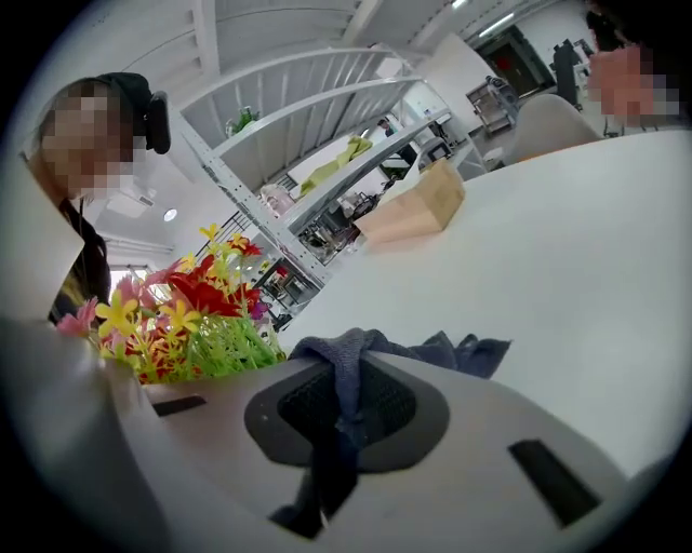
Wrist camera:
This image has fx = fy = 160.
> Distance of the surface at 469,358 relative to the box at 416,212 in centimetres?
21.6
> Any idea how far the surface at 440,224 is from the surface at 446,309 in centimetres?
14.6
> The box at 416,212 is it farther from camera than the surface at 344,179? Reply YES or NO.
NO.
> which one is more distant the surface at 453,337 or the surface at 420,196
surface at 420,196
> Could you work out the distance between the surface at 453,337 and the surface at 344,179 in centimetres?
78.3
